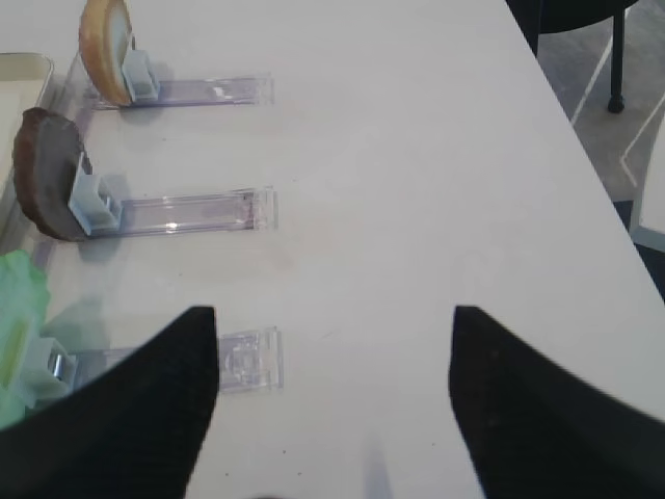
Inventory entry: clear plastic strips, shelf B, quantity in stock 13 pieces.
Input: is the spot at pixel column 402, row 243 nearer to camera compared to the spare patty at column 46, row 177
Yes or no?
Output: No
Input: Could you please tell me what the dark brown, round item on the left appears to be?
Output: It appears to be a toy burger patty.
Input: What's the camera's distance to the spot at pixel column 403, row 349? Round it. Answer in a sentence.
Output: From the lens, the spot at pixel column 403, row 349 is about 34 cm away.
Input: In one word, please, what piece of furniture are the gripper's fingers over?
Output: Table
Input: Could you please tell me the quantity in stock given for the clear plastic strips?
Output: 13 pieces
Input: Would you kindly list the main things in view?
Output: There are a tan bun-like piece, a brown patty-like piece, a green ruffled piece, white blocks, clear plastic strips, a white table, part of a dark chair and two dark gripper fingers.
